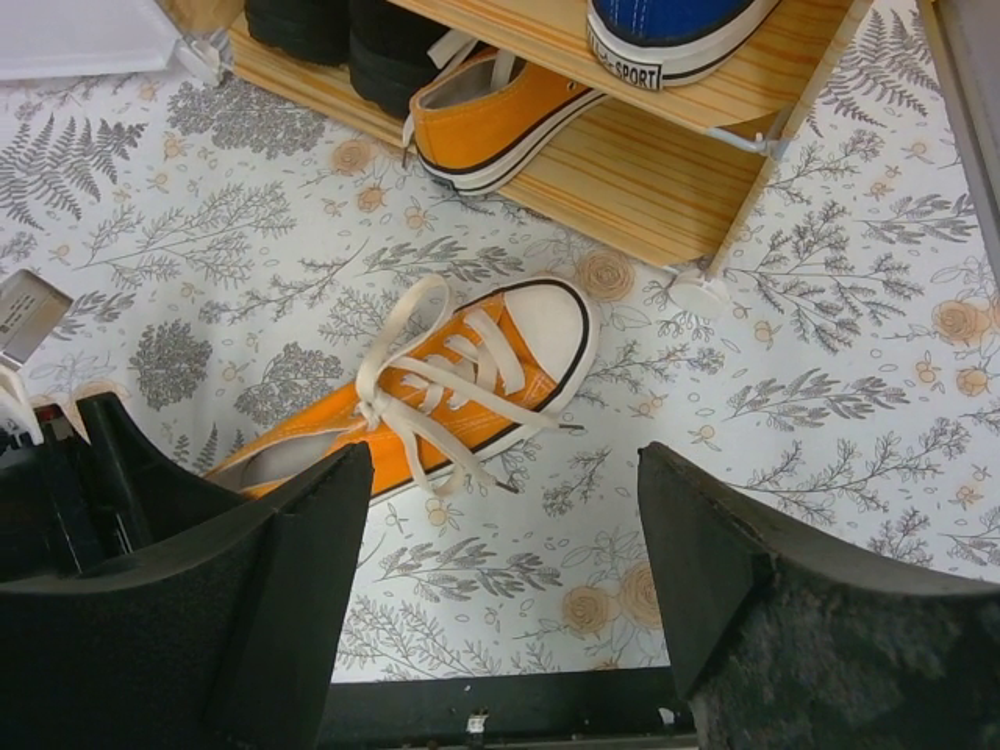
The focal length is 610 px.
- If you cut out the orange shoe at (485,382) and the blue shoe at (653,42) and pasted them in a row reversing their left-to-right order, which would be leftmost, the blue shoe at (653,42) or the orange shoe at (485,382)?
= the blue shoe
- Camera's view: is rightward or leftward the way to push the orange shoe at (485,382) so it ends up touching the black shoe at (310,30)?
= leftward
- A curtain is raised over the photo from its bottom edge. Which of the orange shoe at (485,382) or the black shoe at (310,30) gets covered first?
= the orange shoe
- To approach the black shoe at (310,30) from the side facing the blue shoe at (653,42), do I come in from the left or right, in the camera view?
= right
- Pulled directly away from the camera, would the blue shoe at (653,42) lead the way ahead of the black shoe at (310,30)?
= no
